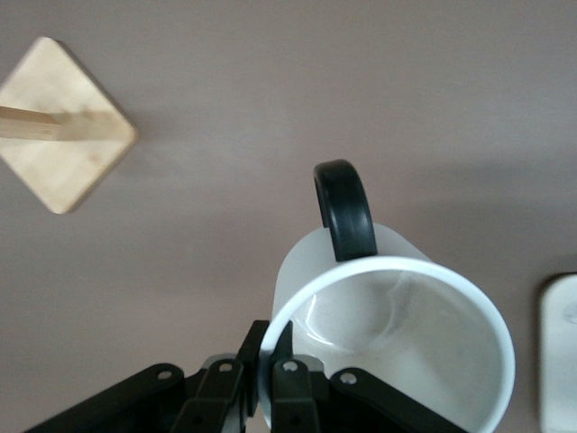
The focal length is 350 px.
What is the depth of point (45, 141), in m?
0.439
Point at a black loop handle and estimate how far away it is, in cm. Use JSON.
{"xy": [345, 212], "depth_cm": 12.9}
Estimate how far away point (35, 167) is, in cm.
44.8
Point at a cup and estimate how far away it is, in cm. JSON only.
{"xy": [370, 306], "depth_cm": 20.5}
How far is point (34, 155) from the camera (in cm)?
44.5
